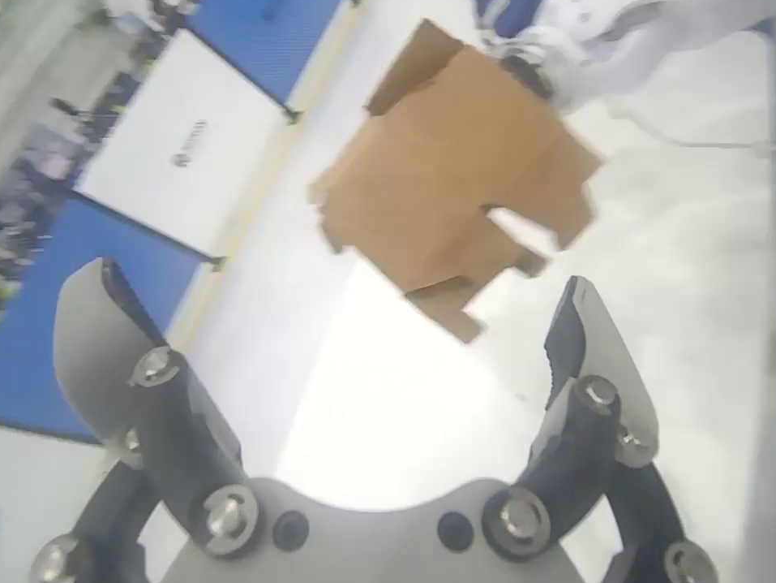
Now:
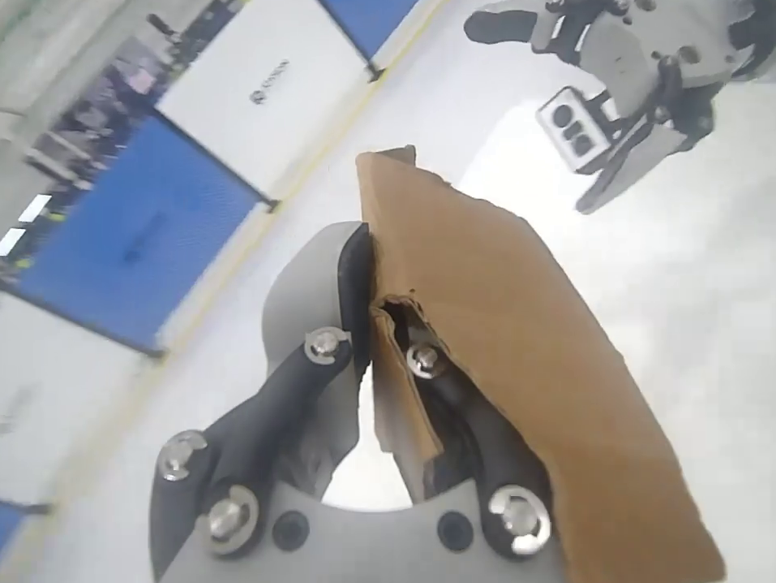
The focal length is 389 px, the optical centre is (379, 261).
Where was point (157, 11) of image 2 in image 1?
[60, 95]
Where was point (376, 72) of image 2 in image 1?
[293, 115]
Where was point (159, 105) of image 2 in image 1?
[78, 187]
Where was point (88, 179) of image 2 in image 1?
[15, 278]
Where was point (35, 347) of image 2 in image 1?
out of view
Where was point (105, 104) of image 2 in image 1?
[20, 197]
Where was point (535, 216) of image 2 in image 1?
hidden
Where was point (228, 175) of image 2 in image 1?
[165, 242]
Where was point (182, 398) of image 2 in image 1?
hidden
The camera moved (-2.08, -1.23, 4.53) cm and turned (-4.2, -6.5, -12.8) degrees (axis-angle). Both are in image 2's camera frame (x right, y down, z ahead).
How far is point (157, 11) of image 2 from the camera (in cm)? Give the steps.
In image 1: (60, 95)
Lens distortion: too large to triangulate
Depth by eye ≈ 449.8 cm
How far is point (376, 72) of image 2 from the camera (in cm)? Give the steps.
In image 1: (293, 115)
Lens distortion: small
Without the rotation = (293, 115) rotated by (4.2, 6.5, 12.8) degrees = (374, 73)
Shift in x = 374 - 376 = -2 px, too small to triangulate
Depth by eye ≈ 330.9 cm
